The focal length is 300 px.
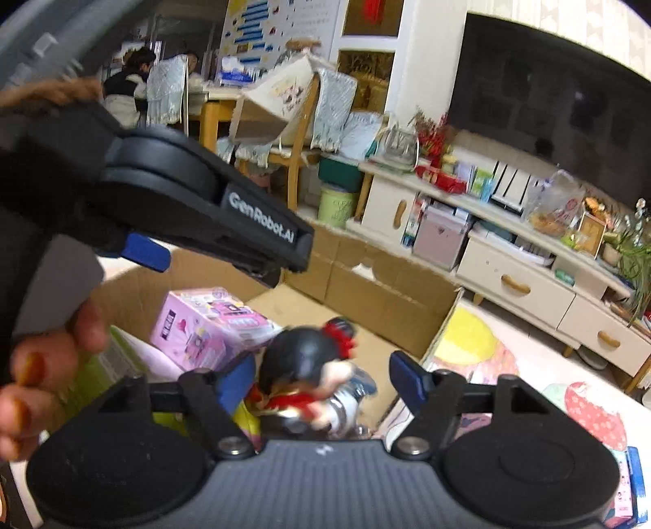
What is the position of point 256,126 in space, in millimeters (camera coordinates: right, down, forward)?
(-359, -836, 1410)

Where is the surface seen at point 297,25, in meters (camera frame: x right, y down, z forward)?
(-0.191, -1.798, 1.510)

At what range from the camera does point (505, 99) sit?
1.019 m

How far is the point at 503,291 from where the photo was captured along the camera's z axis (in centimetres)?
109.9

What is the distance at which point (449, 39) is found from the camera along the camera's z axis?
3.455 feet

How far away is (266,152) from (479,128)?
3.512ft

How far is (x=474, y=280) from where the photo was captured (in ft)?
3.834

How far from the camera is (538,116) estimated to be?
956mm

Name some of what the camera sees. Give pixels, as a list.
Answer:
- yellow toy (244,419)
- green packet (106,366)
- red bow (344,338)

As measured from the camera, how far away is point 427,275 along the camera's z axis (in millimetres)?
272

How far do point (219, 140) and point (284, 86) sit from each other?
0.467 metres

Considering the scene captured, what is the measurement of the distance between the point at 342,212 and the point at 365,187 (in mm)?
193

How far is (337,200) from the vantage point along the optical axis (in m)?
1.508

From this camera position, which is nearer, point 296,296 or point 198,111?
point 296,296

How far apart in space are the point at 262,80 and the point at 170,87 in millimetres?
444

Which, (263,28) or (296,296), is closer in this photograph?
(296,296)

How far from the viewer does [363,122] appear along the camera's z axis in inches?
57.84

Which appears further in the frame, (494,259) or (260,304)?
(494,259)
